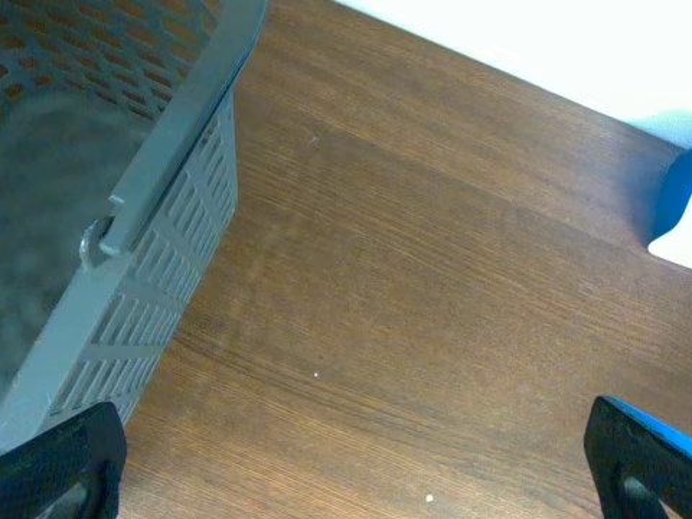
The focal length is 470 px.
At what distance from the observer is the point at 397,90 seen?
1.713 feet

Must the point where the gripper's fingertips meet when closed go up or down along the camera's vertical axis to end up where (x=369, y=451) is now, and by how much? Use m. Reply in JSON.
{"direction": "down", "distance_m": 0.145}

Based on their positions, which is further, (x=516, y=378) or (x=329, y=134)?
(x=329, y=134)

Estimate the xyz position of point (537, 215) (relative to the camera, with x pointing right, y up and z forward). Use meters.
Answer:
(0.206, 0.047, 0.499)

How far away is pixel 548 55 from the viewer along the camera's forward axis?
49.7 centimetres

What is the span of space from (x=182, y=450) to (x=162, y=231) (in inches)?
9.65

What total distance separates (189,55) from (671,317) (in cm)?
52.5

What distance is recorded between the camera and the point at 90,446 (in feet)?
0.284

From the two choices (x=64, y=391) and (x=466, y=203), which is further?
(x=466, y=203)

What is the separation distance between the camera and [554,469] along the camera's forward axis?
1.441ft

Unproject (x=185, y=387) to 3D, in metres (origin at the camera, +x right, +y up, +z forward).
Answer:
(-0.148, -0.118, 0.435)

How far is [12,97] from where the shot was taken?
46.5 cm

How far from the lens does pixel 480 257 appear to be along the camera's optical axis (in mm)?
484

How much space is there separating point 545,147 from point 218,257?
0.375m

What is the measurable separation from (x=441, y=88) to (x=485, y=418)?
357 mm

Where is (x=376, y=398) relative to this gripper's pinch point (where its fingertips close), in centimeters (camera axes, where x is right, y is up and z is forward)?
(2.8, -9.8, 34.9)

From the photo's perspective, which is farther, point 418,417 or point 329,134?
point 329,134

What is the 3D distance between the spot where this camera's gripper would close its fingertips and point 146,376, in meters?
0.356

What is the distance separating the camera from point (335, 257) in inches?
18.65

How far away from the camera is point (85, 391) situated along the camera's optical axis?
0.833 ft

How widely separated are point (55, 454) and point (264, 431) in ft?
1.231

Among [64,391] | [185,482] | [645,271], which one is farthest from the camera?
[645,271]

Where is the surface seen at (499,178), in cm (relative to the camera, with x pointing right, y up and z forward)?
(16.7, 8.9, 50.6)

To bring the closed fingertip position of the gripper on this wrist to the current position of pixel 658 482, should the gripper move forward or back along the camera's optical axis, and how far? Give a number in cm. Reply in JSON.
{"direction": "back", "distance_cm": 2.5}

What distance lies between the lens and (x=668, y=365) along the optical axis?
0.470 meters

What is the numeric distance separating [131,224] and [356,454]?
1.056 feet

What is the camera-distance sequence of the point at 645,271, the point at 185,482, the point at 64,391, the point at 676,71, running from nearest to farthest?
the point at 64,391
the point at 185,482
the point at 676,71
the point at 645,271
